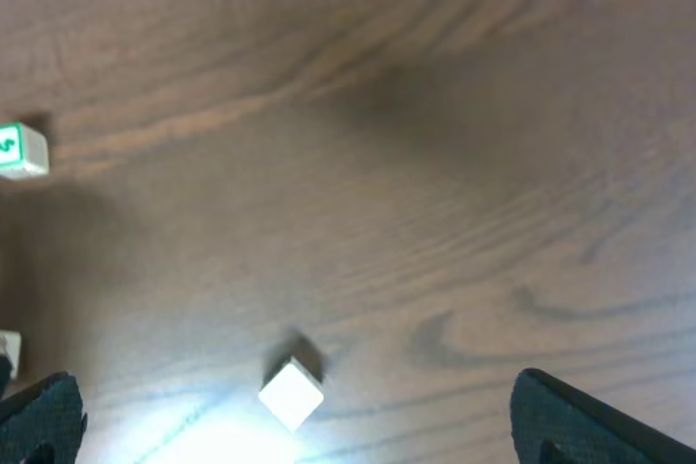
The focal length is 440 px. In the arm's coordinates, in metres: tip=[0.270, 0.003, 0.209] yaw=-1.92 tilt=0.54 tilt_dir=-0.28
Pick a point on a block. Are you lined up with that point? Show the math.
Block: pixel (14, 147)
Going straight down, the gripper lands at: (303, 327)
Error right in the picture ~ -0.199 m
Error up in the picture ~ 0.122 m
Picture right, in the arm's axes = (cos(yaw), sin(yaw)) = (cos(-1.92), sin(-1.92)) = (-0.342, -0.940)
Picture up, in the arm's axes = (-sin(yaw), cos(yaw)) = (0.940, -0.342)
Move = error right * picture right + error up * picture up = -0.199 * (-0.342, -0.940) + 0.122 * (0.940, -0.342) = (0.183, 0.145) m
New position = tip + move = (0.270, 0.003) + (0.183, 0.145) = (0.453, 0.148) m
Distance to move = sqrt(0.183**2 + 0.145**2) = 0.233 m
Lined up (within 0.02 m)? 0.233 >= 0.02, so no
